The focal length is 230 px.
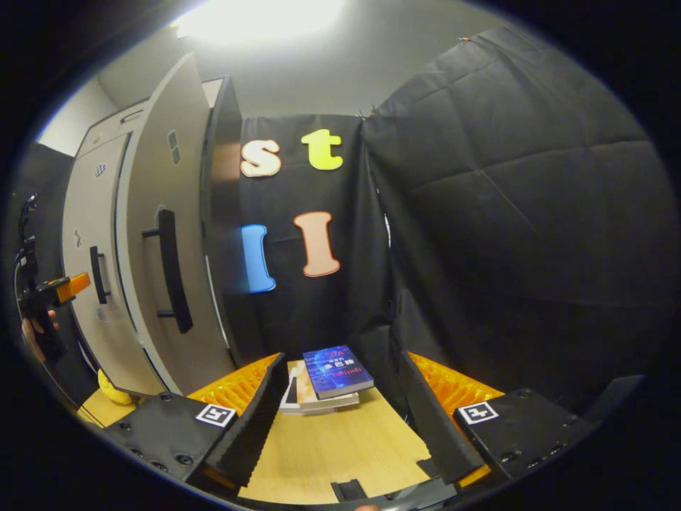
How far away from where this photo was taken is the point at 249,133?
77.9cm

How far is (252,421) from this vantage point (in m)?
0.065

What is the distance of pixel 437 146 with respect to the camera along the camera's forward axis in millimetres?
593

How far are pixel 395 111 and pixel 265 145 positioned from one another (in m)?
0.562

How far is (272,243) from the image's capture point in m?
0.829

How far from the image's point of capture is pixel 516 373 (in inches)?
16.17

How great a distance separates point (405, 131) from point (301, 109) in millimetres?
545

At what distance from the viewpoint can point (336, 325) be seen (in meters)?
0.938

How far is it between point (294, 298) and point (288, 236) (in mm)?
272

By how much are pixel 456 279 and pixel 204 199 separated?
27.50 inches

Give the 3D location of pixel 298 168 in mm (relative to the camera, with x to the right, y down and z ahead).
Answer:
(-176, -411, 876)

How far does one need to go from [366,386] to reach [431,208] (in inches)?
24.27

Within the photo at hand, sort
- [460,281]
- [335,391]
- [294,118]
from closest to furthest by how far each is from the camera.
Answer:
[335,391] < [460,281] < [294,118]

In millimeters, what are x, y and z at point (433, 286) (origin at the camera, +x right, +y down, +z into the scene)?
(323, 121, 741)

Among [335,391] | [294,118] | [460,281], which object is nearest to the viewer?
[335,391]

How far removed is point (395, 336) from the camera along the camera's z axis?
0.892 metres

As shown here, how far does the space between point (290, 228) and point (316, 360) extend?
0.550 m

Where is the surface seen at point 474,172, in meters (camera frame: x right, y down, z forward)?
(0.353, -0.254, 0.493)

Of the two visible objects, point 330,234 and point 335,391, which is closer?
point 335,391

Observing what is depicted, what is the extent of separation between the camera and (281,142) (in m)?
0.847

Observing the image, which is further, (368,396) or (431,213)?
(431,213)

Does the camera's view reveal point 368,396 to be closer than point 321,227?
Yes

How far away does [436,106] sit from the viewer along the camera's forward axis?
540 mm
